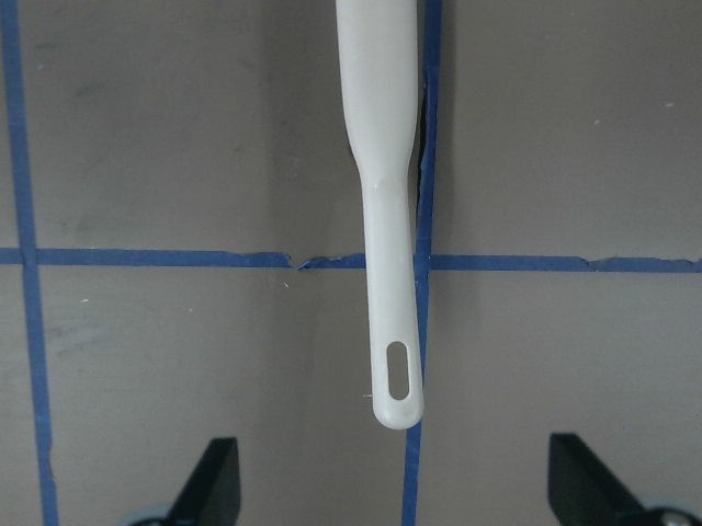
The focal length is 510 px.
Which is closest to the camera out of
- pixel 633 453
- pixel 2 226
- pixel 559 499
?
pixel 559 499

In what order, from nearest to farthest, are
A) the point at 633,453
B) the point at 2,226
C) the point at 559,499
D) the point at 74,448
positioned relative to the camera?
1. the point at 559,499
2. the point at 2,226
3. the point at 74,448
4. the point at 633,453

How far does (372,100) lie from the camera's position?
0.248m

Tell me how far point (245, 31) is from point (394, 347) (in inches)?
7.74

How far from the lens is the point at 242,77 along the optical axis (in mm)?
293

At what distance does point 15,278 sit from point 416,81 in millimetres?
260

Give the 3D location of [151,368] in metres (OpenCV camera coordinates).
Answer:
(-0.130, 0.069, 0.320)

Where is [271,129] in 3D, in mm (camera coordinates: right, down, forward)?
(-51, -77, 300)

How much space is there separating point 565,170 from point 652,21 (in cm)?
10.0

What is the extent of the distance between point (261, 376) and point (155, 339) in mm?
70

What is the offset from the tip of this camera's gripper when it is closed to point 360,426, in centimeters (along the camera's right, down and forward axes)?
(-0.9, 5.1, 17.7)

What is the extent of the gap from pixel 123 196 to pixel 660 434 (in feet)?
1.276

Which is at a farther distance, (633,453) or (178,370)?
(633,453)

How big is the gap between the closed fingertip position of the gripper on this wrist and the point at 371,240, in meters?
0.116

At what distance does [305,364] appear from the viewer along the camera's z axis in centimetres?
32.7

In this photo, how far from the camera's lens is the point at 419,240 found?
0.317m

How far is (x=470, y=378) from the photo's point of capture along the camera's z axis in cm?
33.6

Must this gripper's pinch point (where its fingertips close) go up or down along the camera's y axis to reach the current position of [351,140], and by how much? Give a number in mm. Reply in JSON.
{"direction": "up", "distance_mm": 120}

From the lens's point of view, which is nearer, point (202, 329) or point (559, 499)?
point (559, 499)

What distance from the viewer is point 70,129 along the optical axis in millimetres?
291

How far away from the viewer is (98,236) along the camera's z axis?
0.303 metres

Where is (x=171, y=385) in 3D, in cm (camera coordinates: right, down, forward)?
(-11.8, 8.0, 32.2)

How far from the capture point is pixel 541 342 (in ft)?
1.101

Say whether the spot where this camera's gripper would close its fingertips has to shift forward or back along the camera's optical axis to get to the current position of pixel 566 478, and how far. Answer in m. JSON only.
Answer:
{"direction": "back", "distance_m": 0.026}

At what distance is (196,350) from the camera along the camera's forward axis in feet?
1.049

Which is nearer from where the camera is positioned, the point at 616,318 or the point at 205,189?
the point at 205,189

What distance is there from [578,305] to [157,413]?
0.282 metres
